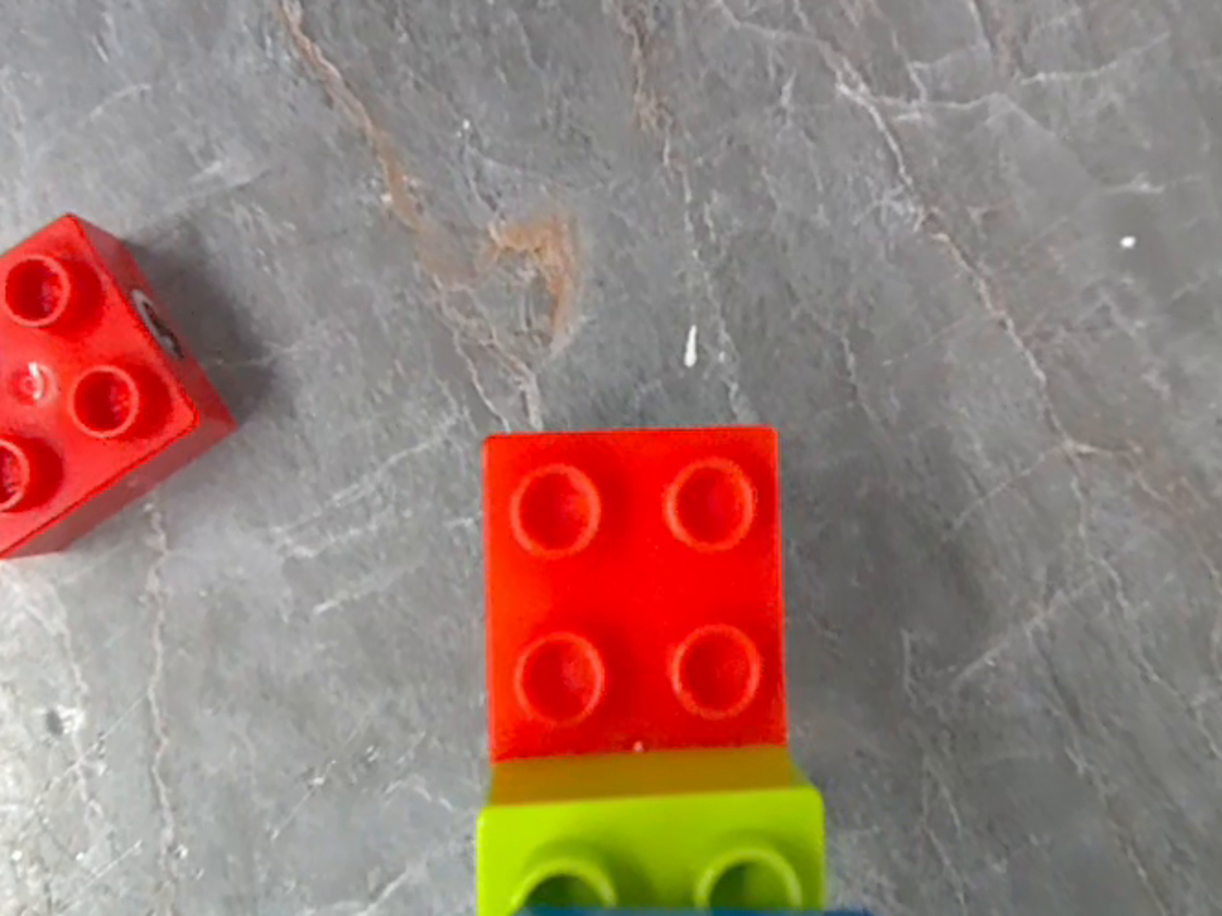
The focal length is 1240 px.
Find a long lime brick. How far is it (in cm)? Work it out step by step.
Pixel: (699, 826)
Edges: (476, 874), (822, 837)
Size in pixels = sqrt((822 - 476)**2 + (874 - 837)**2) = 348 px
Actual size ~ 3.1 cm
Depth = focal length * actual size / size in pixels = 1240 * 3.1 / 348 = 11.0 cm
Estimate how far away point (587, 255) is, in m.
0.19
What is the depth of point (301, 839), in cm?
18.2
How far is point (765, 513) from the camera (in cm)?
13.2
